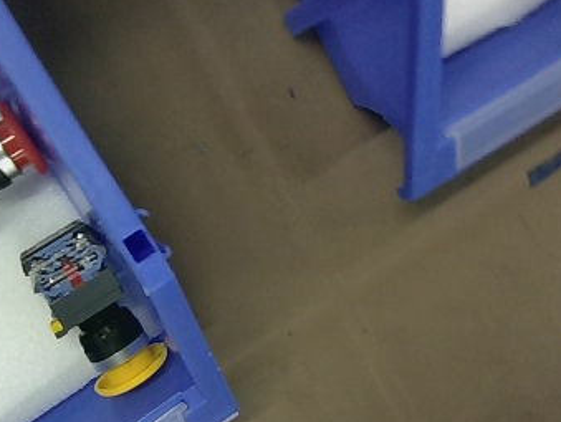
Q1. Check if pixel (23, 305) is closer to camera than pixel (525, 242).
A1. Yes

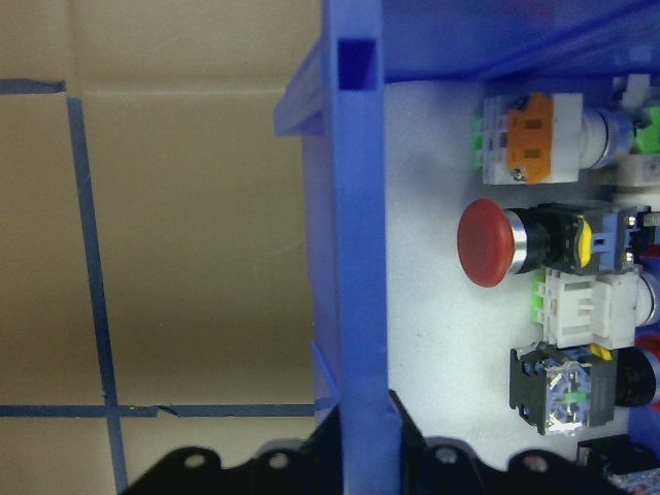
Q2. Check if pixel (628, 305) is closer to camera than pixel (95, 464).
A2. Yes

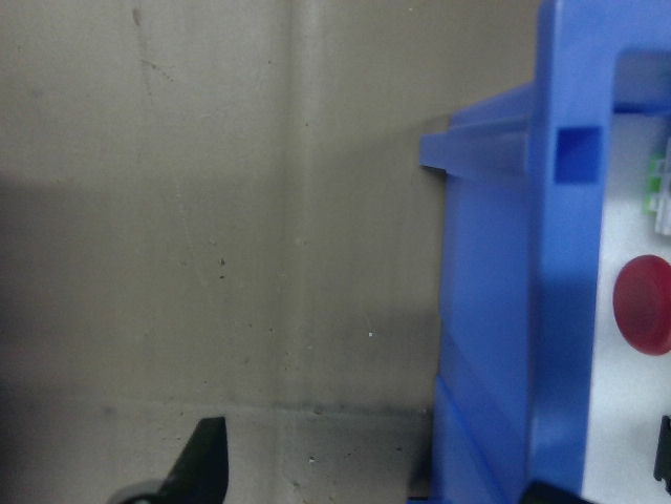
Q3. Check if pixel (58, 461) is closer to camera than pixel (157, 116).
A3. No

